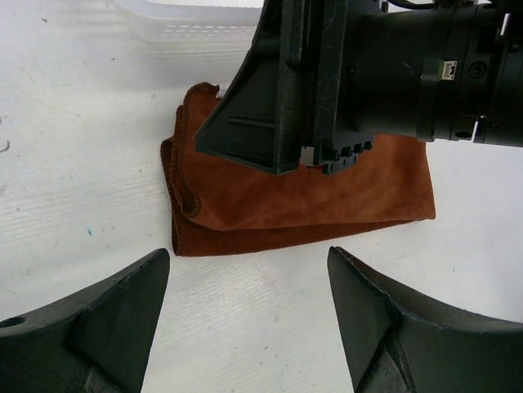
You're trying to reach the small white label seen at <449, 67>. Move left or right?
Right.
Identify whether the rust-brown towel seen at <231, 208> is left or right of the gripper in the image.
Left.
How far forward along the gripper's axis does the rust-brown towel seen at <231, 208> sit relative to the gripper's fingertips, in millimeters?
119 mm.
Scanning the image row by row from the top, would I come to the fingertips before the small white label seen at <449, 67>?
No.
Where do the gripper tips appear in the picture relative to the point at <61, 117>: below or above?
Below.
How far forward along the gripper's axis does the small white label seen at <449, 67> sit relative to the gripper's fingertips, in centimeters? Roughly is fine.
4 cm.
